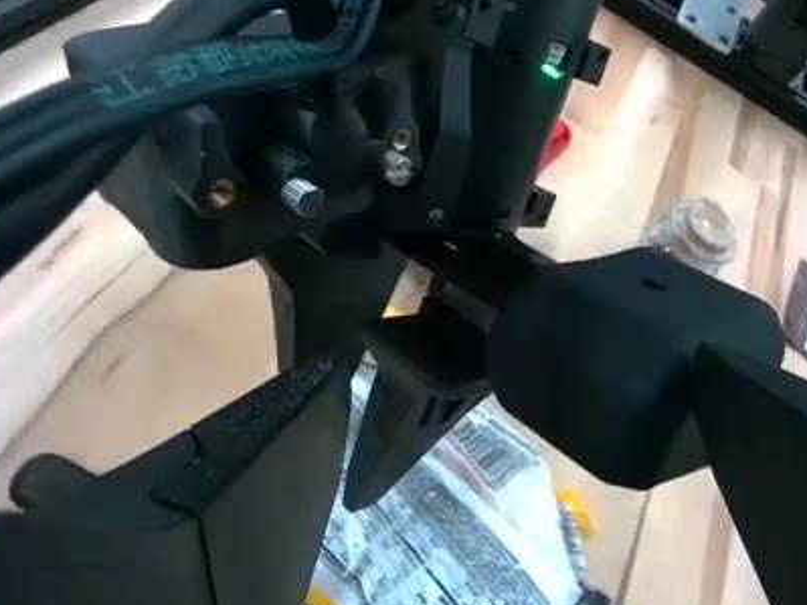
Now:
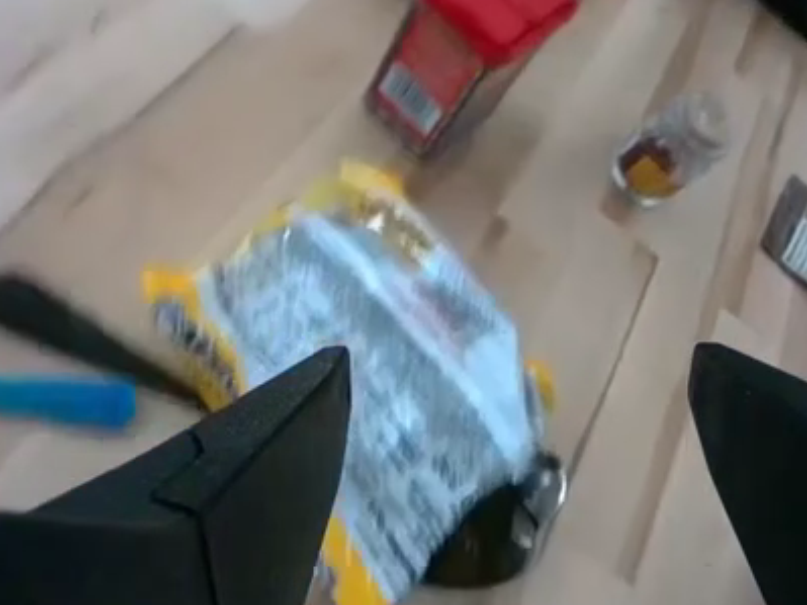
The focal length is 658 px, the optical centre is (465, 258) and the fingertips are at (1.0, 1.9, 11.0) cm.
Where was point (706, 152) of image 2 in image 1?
[713, 257]
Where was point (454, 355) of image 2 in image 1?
[487, 497]
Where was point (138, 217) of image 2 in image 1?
[169, 380]
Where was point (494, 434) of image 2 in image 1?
[536, 578]
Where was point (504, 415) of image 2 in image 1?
[545, 559]
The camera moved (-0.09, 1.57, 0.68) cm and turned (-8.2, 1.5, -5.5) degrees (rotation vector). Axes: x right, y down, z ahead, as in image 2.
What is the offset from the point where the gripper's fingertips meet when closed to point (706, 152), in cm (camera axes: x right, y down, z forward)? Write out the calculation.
Same point in image 1: (713, 257)
Lens distortion: small
With the camera's turn undone = (713, 257) rotated by (8.2, -1.5, 5.5) degrees = (699, 186)
Shift in y = 186 - 152 = 34 px
Pixels from centre = 186 - 258 = -72 px
Depth = (focal length · move down - pixels from centre · move ahead) / shift = (658 · 1.57 - (-72) · 0.68) / 34 = (1033.06 - (-48.96)) / 34 = 1082.02 / 34 = 31.8 cm
Right of the camera ≈ 11.8 cm
Down from the camera ≈ -5.1 cm
From the fingertips = (right, down, depth) - fingertips = (11.8, -5.1, 31.8) - (1.0, 1.9, 11.0) = (10.8, -7.0, 20.8) cm
Would the fingertips close on that exact spot? no
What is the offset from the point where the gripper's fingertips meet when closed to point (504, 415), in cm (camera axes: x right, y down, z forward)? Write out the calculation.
Same point in image 1: (545, 559)
Lens distortion: small
With the camera's turn undone = (545, 559) rotated by (8.2, -1.5, 5.5) degrees = (501, 456)
Shift in y = 456 - 415 = 41 px
Pixels from centre = 456 - 258 = 198 px
Depth = (focal length · move down - pixels from centre · move ahead) / shift = (658 · 1.57 - 198 · 0.68) / 41 = (1033.06 - 134.64) / 41 = 898.42 / 41 = 21.9 cm
Right of the camera = (x - centre x) · depth / focal length = (504 - 465) · 21.9 / 658 = 1.3 cm
Down from the camera = (y - centre y) · depth / focal length = (415 - 258) · 21.9 / 658 = 5.2 cm
From the fingertips = (right, down, depth) - fingertips = (1.3, 5.2, 21.9) - (1.0, 1.9, 11.0) = (0.3, 3.3, 10.9) cm
Would the fingertips close on that exact spot? no
